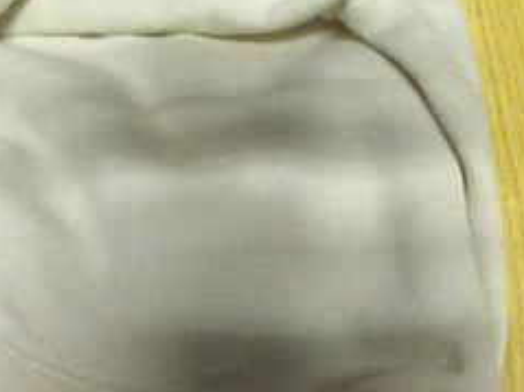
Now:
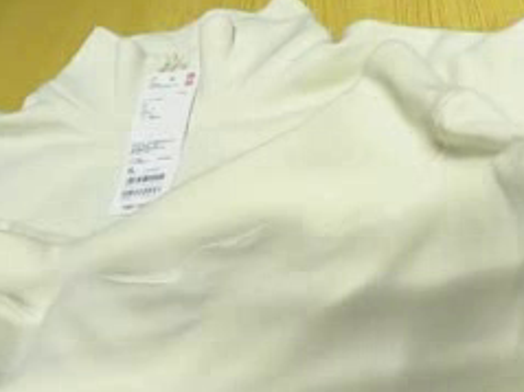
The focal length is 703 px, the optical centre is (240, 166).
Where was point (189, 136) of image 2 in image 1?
out of view
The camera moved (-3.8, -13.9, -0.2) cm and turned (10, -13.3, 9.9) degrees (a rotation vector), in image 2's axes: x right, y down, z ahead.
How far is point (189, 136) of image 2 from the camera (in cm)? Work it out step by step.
Same point in image 1: out of view, so can't triangulate
Depth ~ 39.6 cm
